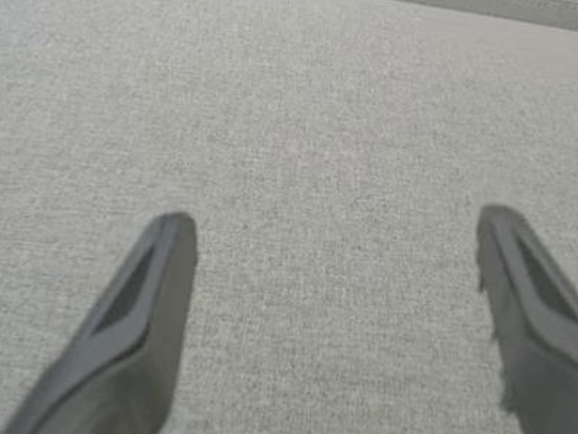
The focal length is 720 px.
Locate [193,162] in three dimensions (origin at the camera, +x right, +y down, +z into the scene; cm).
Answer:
(-3.7, -2.2, 28.3)

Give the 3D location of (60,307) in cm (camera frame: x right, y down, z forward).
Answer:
(-7.0, 2.8, 22.6)

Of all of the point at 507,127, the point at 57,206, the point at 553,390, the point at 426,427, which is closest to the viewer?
the point at 553,390

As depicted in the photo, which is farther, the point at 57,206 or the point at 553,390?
the point at 57,206

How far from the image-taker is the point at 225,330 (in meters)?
0.227

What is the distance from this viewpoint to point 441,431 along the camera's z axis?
21.1cm

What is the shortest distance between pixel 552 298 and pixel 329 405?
0.445ft

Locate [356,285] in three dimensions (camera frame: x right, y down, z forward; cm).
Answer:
(2.3, 2.3, 24.6)

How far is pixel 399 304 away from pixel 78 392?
6.94 inches

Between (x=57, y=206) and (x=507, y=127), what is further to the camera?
(x=507, y=127)

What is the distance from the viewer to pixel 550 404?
0.079 m

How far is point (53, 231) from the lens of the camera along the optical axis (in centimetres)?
24.8

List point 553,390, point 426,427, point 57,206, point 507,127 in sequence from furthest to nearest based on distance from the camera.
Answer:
1. point 507,127
2. point 57,206
3. point 426,427
4. point 553,390

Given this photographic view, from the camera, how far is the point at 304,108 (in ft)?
1.056

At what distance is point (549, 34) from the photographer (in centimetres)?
45.5

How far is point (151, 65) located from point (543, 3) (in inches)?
16.92

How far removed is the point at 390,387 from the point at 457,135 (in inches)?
5.61

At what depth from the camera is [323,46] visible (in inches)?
14.87

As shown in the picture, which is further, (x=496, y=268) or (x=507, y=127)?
(x=507, y=127)

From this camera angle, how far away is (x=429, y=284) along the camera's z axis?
9.84 inches

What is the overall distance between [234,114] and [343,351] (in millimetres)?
128

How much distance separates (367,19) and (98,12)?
154 mm

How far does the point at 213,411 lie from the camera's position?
0.680ft
